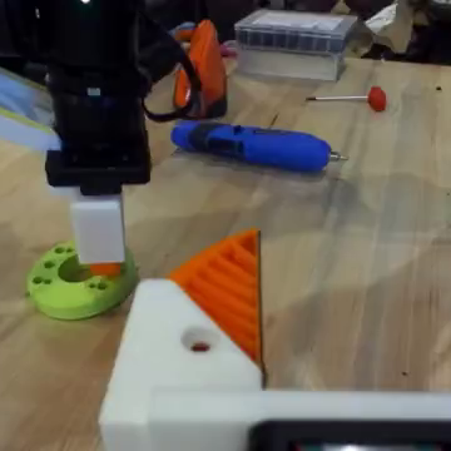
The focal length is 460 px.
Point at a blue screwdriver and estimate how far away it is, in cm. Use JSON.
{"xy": [292, 150], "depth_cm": 53.7}
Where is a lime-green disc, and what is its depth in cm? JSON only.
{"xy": [73, 295], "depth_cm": 37.1}
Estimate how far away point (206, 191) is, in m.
0.53
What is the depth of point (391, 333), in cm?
36.3
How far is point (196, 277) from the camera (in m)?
0.16
